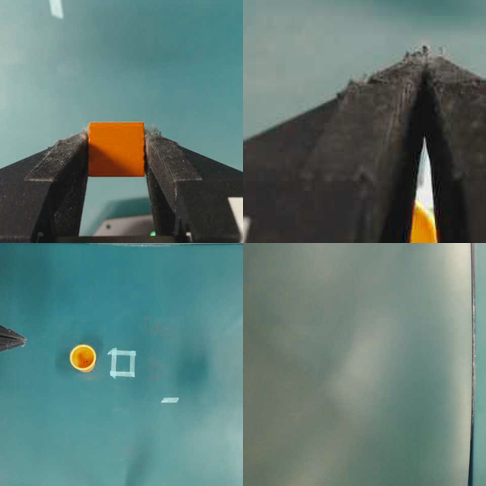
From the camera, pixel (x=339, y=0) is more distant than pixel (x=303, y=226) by 50.5 cm.
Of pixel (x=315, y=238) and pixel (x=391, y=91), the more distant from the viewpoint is pixel (x=391, y=91).
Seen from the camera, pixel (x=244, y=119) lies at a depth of 49.0 cm.
